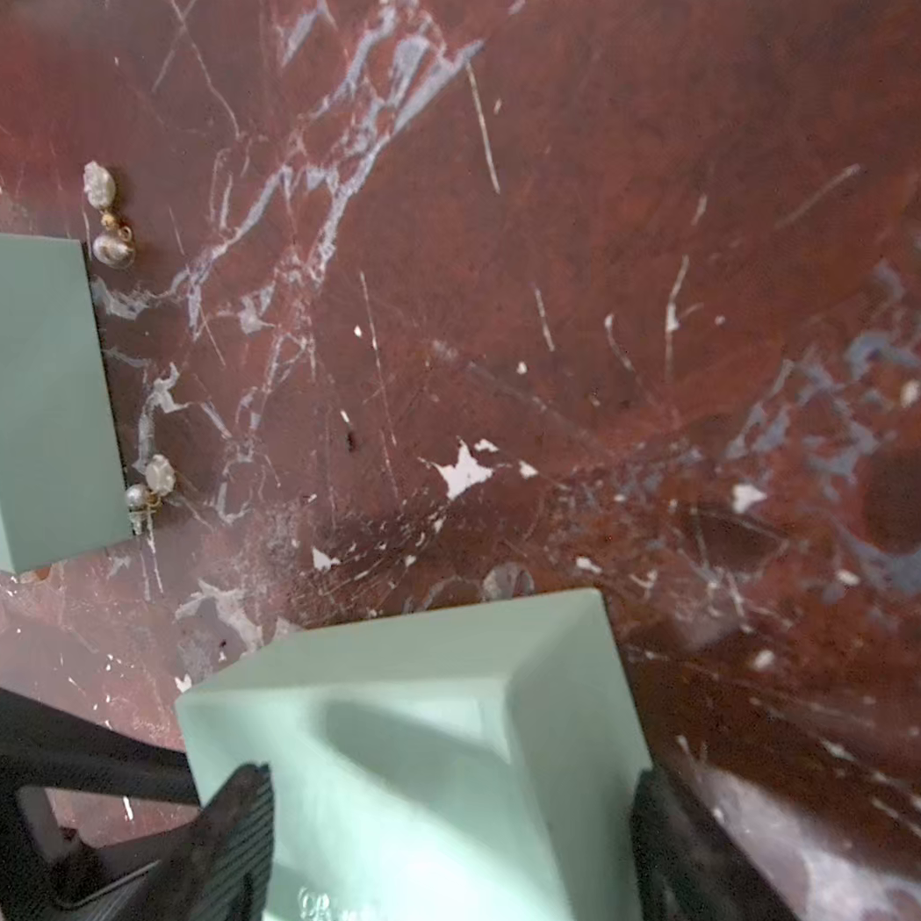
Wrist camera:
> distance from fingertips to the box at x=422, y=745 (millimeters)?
11
